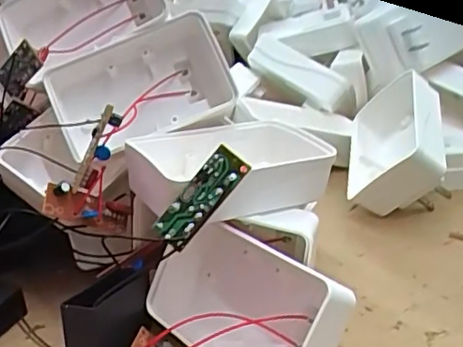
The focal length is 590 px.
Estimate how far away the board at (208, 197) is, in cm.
23.7
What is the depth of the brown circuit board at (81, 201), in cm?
29.0
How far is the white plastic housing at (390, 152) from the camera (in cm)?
37.2
